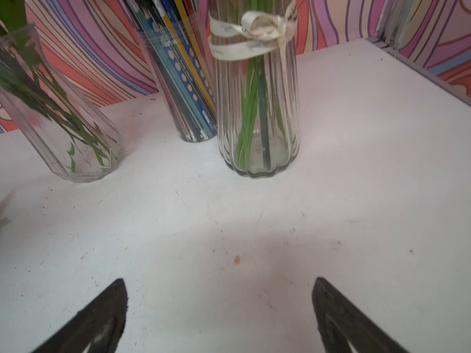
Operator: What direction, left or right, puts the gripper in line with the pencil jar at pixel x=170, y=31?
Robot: left
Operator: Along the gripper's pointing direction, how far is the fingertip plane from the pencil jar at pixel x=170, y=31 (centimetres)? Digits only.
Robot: 19.4
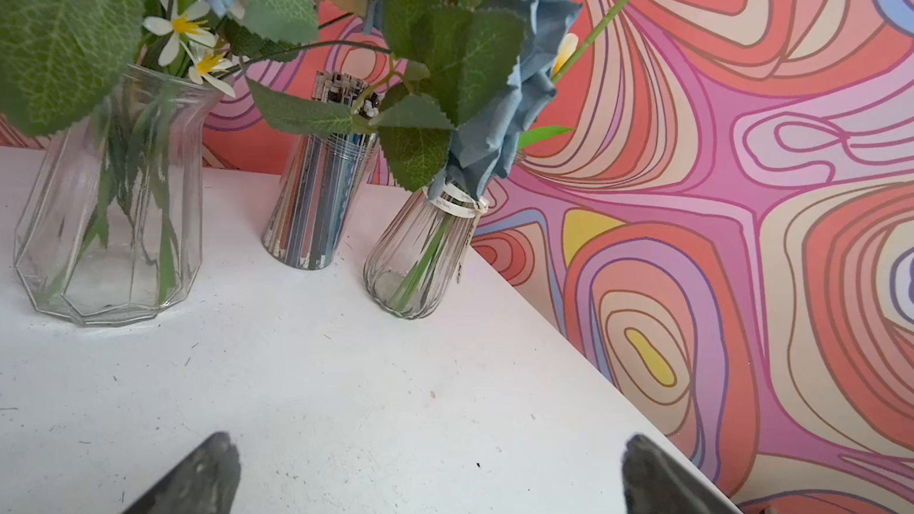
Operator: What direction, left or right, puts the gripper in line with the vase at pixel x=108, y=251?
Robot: left
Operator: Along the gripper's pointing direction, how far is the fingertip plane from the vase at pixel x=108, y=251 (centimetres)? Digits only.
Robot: 16.6
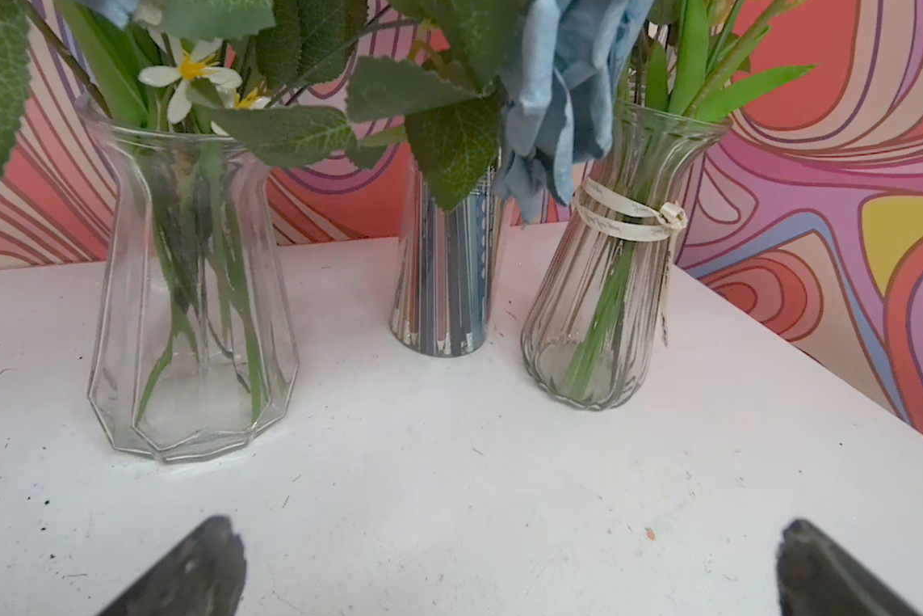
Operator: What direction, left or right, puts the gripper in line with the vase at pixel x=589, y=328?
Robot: right
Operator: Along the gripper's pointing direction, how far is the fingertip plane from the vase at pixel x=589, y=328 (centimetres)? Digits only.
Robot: 26.1
